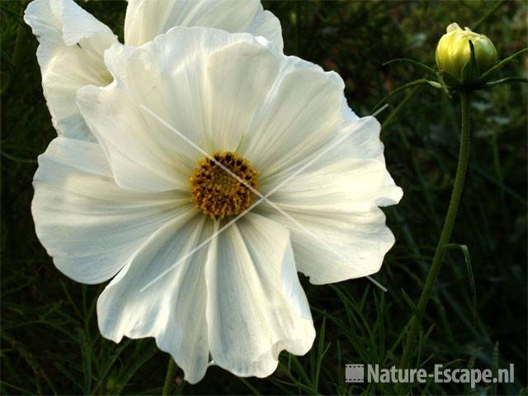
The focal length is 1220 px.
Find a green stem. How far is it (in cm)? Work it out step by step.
Pixel: (444, 233)
Edge pixels: (399, 391), (469, 94)
Size in the image = sqrt((469 - 399)^2 + (391 - 94)^2) = 305 px
Actual size: about 6.6 cm
Distance = focal length * actual size / size in the image = 1220 * 6.6 / 305 = 26.4 cm
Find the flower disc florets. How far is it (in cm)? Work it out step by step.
Pixel: (223, 185)
Edge pixels: (196, 205), (250, 164)
Size in the image = sqrt((250 - 196)^2 + (205 - 164)^2) = 68 px
Actual size: about 1.5 cm
Distance = focal length * actual size / size in the image = 1220 * 1.5 / 68 = 26.9 cm
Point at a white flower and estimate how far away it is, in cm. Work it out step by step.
Pixel: (186, 208)
Edge pixels: (35, 215), (391, 178)
Size in the image = sqrt((391 - 35)^2 + (215 - 178)^2) = 358 px
Actual size: about 7.6 cm
Distance = focal length * actual size / size in the image = 1220 * 7.6 / 358 = 25.9 cm
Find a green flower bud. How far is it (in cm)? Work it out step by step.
Pixel: (462, 51)
Edge pixels: (436, 48), (497, 55)
Size in the image = sqrt((497 - 436)^2 + (55 - 48)^2) = 61 px
Actual size: about 1.3 cm
Distance = focal length * actual size / size in the image = 1220 * 1.3 / 61 = 26.0 cm
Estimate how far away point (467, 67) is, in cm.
25.9
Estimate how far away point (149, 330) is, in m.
0.247
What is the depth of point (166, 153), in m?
0.266
